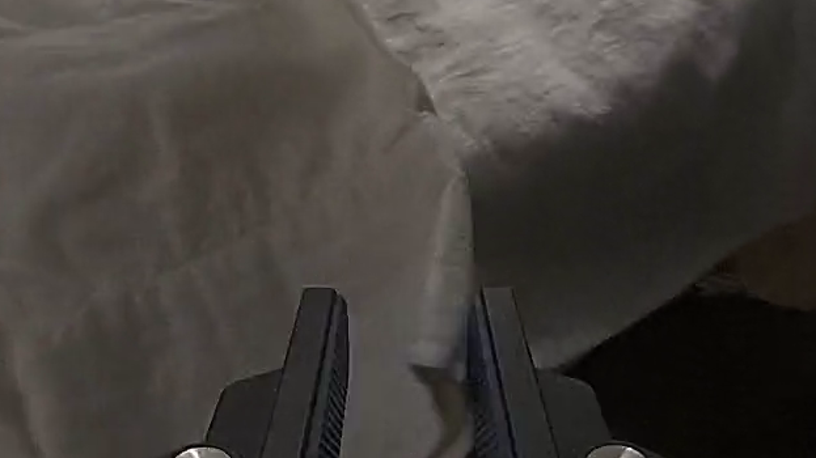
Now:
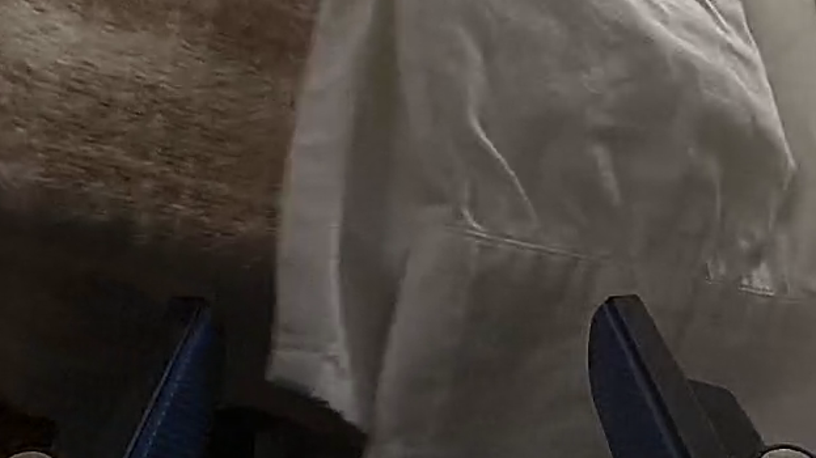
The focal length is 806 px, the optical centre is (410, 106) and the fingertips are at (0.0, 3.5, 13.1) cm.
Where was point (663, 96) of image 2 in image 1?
[125, 124]
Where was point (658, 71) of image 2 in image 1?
[109, 110]
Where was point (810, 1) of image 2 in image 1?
out of view
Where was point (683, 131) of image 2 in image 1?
[163, 134]
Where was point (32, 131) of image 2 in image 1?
out of view
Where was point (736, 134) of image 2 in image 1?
[215, 98]
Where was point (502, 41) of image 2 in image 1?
out of view
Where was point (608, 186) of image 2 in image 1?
[122, 224]
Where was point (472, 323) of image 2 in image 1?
[71, 391]
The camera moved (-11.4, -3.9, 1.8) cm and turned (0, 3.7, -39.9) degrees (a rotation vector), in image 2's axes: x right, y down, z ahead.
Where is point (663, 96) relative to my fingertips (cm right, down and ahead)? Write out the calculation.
Match in image 1: (125, 124)
Lens distortion: small
Corrected for the turn = (125, 124) rotated by (0, -3.7, 39.9) degrees = (126, -85)
Shift in x = 126 − 663 = -537 px
Pixels from centre = 126 − 410 = -284 px
Depth = (focal length × move right − pixels from centre × move ahead) / shift = (806 × (-11.4) − (-284) × 1.8) / (-537) = (-9188.4 − (-511.2)) / (-537) = -8677.2 / (-537) = 16.2 cm
Right of the camera ≈ 5.3 cm
Down from the camera ≈ -0.2 cm
From the fingertips = (right, down, depth) − fingertips = (5.3, -0.2, 16.2) − (0.0, 3.5, 13.1) = (5.3, -3.7, 3.1) cm
Would closing now pinch that exact spot? no
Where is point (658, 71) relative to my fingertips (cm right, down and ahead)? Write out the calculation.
Match in image 1: (109, 110)
Lens distortion: small
Corrected for the turn = (109, 110) rotated by (0, -3.7, 39.9) degrees = (122, -106)
Shift in x = 122 − 658 = -536 px
Pixels from centre = 122 − 410 = -288 px
Depth = (focal length × move right − pixels from centre × move ahead) / shift = (806 × (-11.4) − (-288) × 1.8) / (-536) = (-9188.4 − (-518.4)) / (-536) = -8670 / (-536) = 16.2 cm
Right of the camera ≈ 5.2 cm
Down from the camera ≈ -0.7 cm
From the fingertips = (right, down, depth) − fingertips = (5.2, -0.7, 16.2) − (0.0, 3.5, 13.1) = (5.2, -4.2, 3.1) cm
Would closing now pinch that exact spot? no
